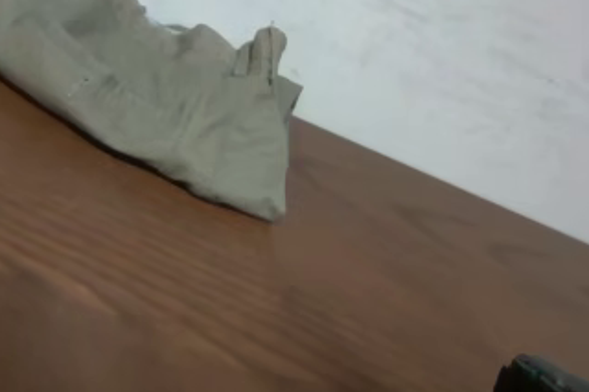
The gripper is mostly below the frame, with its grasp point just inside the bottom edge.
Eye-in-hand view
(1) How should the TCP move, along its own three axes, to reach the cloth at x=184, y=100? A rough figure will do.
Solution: 3cm to the left; 8cm down; 37cm forward
